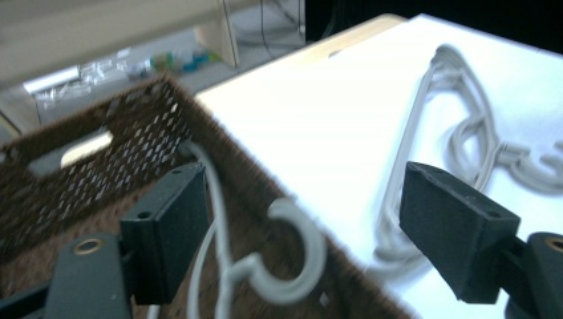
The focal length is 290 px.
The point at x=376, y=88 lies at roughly 49.2 centimetres from the camera.
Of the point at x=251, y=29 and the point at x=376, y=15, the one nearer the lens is the point at x=376, y=15.
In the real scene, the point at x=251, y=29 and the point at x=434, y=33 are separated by 180.9 centimetres, point to point.
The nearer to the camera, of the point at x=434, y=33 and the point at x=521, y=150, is the point at x=521, y=150.
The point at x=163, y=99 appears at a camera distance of 34.3 centimetres.
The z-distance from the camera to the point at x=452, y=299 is 26.2 centimetres.
